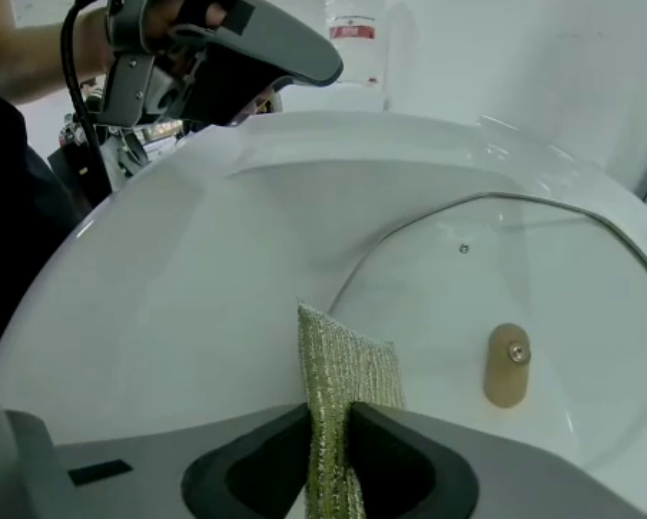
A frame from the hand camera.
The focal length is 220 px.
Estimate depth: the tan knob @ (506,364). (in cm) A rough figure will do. It's roughly 12 cm from the lens.
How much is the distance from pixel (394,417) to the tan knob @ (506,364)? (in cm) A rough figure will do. About 11 cm, straight-line.
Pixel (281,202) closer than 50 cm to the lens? yes
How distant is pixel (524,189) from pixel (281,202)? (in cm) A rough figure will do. Best guess: 27 cm.
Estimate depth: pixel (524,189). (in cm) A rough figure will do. Somewhere near 19 cm.
